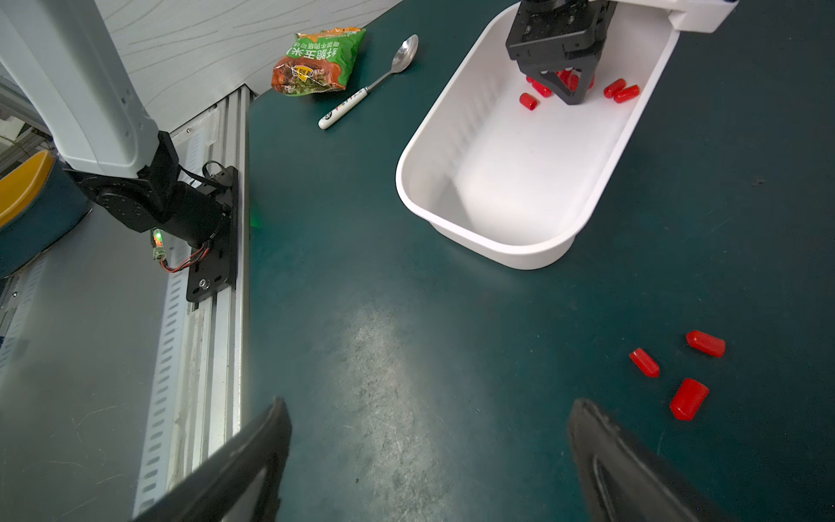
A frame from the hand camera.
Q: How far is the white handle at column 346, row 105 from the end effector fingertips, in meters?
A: 0.444
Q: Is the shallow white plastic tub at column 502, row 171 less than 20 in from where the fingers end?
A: Yes
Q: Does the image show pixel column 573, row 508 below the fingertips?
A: Yes
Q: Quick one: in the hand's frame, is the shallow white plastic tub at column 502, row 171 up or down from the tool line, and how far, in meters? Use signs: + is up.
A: 0.023
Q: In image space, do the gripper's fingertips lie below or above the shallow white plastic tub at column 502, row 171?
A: Below
